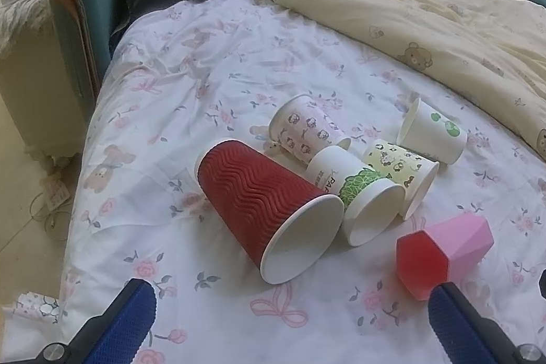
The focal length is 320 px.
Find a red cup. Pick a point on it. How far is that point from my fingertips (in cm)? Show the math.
Where the fingertips would meet: at (290, 275), depth ≈ 13.1 cm
Red cup: at (284, 222), depth ≈ 21.7 cm
Ahead = object depth - fingertip depth = 21.7 - 13.1 = 8.6 cm
Right of the fingertips ≈ -0.4 cm
Down from the fingertips ≈ -1.4 cm
Distance = sqrt(ahead^2 + right^2 + down^2) = sqrt(8.6^2 + (-0.4)^2 + (-1.4)^2) = 8.7 cm
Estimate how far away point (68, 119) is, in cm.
71.9
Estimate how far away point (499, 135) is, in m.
0.448
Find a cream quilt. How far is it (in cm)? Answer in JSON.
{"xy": [505, 55], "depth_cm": 55.3}
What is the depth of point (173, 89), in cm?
41.3
